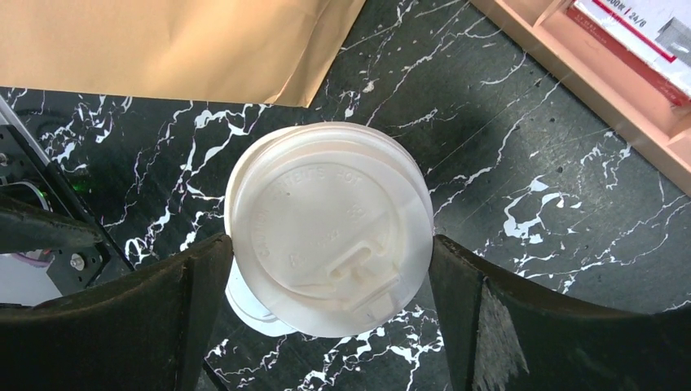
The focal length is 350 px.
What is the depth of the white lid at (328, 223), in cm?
14.6
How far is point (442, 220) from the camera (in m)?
0.242
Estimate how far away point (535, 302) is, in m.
0.076
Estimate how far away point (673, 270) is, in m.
0.199
